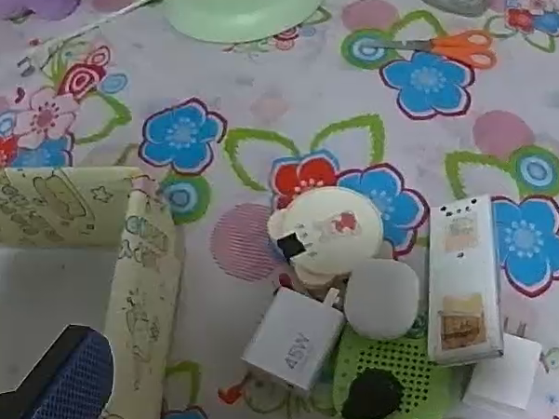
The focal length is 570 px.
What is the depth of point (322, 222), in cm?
41.0
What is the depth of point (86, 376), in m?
0.097
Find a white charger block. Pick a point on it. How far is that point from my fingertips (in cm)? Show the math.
Where the fingertips would meet: at (353, 327), depth ≈ 12.9 cm
White charger block: at (294, 340), depth ≈ 33.9 cm
Forward = object depth - fingertip depth = 33.9 - 12.9 = 21.0 cm
Right of the fingertips ≈ -3.4 cm
Down from the fingertips ≈ 6.8 cm
Straight-line distance = √(forward² + right² + down²) = √(21.0² + (-3.4)² + 6.8²) = 22.3 cm
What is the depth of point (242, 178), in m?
0.443
